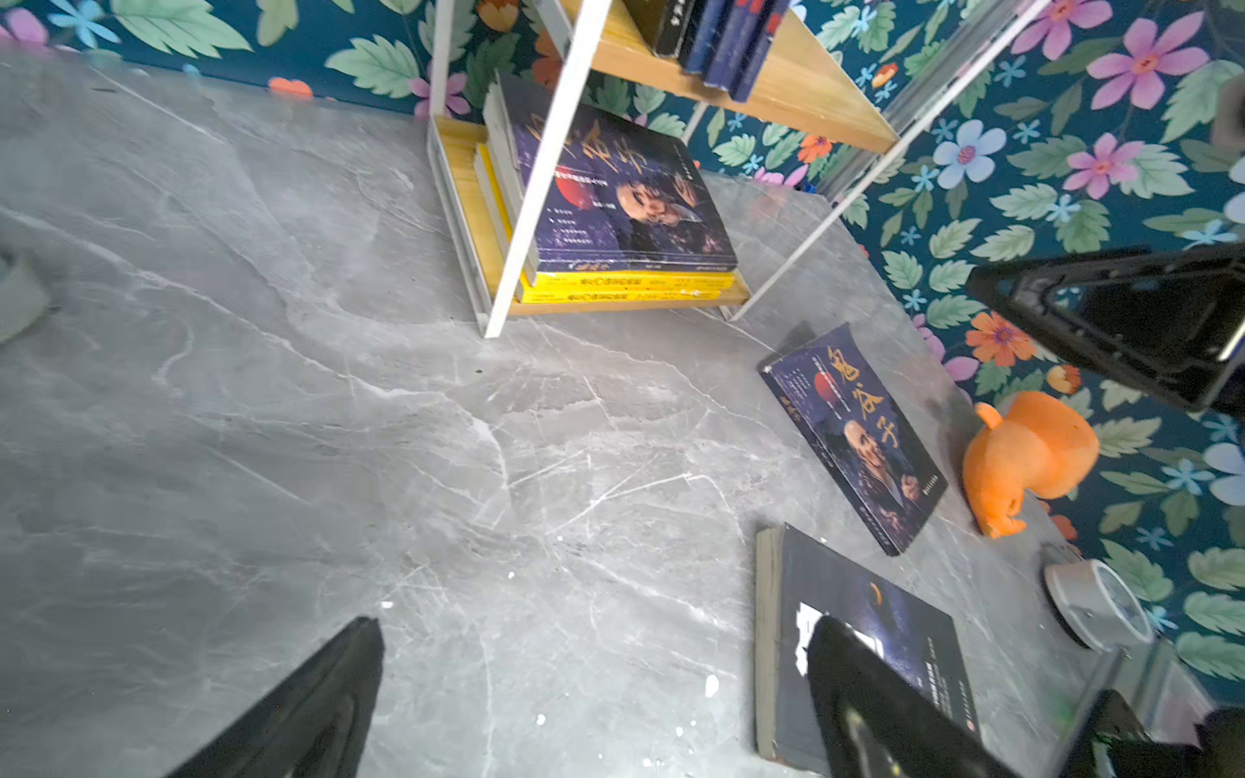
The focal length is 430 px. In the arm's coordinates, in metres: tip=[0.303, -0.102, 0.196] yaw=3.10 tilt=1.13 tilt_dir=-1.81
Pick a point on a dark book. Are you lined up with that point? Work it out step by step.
Dark book: at (629, 214)
Going straight down, the gripper lands at: (457, 696)
Offset right in the picture ≈ 0.070 m
Offset up in the picture ≈ 0.311 m
Picture right, in the arm's axes = (cos(yaw), sin(yaw)) = (cos(3.10), sin(3.10)) = (-0.999, 0.042)
Picture up, in the arm's axes = (-sin(yaw), cos(yaw)) = (-0.042, -0.999)
Move = offset right × picture right + offset up × picture up = 0.070 × (-0.999, 0.042) + 0.311 × (-0.042, -0.999) = (-0.083, -0.308) m
Target = tip + move = (0.303, -0.102) + (-0.083, -0.308) = (0.220, -0.410) m
Distance to move = √((-0.083)² + (-0.308)²) = 0.319 m
Lined up (within 0.02 m)? 0.319 ≥ 0.02, so no
